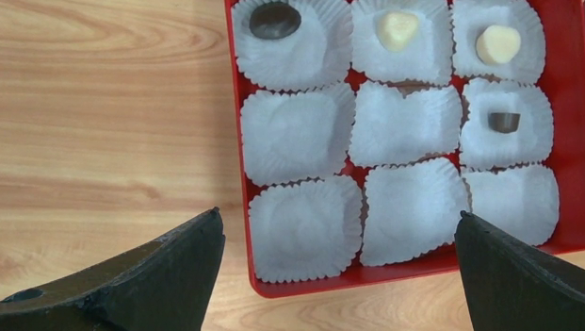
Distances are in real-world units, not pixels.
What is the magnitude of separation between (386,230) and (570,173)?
0.15 metres

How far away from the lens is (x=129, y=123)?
30.2cm

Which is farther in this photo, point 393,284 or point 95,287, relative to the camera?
point 393,284

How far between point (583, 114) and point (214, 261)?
28.3 centimetres

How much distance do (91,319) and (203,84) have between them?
24.9 cm

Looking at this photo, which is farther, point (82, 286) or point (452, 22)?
point (452, 22)

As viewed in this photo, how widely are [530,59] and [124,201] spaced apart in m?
0.33

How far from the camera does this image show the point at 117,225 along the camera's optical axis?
0.30 meters

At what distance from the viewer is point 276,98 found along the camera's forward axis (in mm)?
296

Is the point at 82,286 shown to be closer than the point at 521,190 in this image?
Yes

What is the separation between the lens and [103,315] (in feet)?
0.26

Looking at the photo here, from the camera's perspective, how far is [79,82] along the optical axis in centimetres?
30.0

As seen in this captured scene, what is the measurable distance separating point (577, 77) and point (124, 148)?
333 mm

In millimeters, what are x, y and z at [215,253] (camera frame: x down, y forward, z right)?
(30, 145, -26)

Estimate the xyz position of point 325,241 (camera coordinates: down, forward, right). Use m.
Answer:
(0.055, 0.292, 0.024)

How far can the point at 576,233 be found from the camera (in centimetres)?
28.5

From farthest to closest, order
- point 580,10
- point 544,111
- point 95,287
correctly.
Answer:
point 544,111
point 580,10
point 95,287

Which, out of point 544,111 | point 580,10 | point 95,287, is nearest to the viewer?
point 95,287

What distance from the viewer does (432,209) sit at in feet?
0.99

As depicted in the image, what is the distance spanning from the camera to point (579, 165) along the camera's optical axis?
0.28 metres

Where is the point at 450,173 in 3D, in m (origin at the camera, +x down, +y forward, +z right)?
(0.006, 0.302, 0.122)

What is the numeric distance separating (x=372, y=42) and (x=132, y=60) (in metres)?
0.17

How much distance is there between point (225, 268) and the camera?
30.3cm
